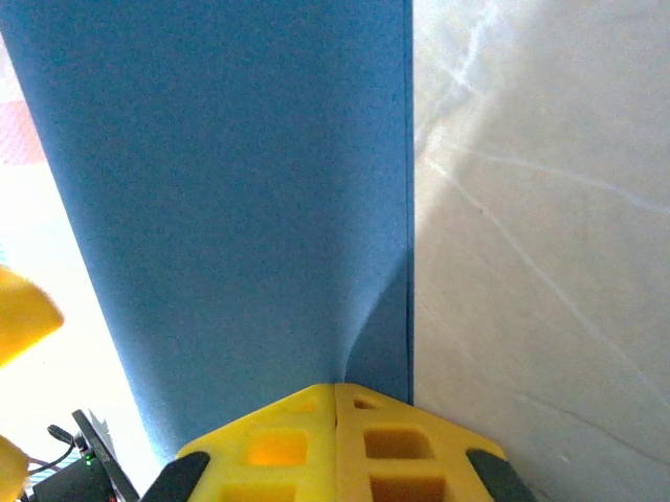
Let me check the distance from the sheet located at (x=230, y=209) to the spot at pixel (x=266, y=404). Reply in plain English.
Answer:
The distance separating the sheet located at (x=230, y=209) and the spot at pixel (x=266, y=404) is roughly 5.1 cm.
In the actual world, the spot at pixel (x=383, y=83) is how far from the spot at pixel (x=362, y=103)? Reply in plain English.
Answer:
The estimated distance from the spot at pixel (x=362, y=103) to the spot at pixel (x=383, y=83) is 0.5 cm.
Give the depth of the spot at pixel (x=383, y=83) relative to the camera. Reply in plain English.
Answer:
The spot at pixel (x=383, y=83) sits 6.0 cm from the camera.
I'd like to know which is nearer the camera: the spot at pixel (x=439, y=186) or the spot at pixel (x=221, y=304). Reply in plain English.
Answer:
Weighing the spot at pixel (x=439, y=186) against the spot at pixel (x=221, y=304) for camera distance, the nearer is the spot at pixel (x=439, y=186).
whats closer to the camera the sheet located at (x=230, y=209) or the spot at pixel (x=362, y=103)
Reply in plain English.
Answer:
Of the two, the sheet located at (x=230, y=209) and the spot at pixel (x=362, y=103), the one nearest the camera is the spot at pixel (x=362, y=103).
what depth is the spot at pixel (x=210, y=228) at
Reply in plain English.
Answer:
The scene depth at the spot at pixel (x=210, y=228) is 9.2 cm.
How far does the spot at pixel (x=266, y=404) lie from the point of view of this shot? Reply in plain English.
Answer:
From where the picture was taken, the spot at pixel (x=266, y=404) is about 10.5 cm away.
